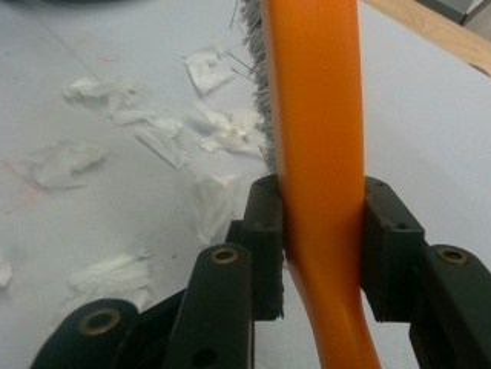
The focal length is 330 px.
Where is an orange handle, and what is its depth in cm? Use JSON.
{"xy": [309, 26], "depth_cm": 7.8}
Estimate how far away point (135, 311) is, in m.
0.060
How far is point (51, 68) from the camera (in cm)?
29.1
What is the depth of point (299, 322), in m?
0.201
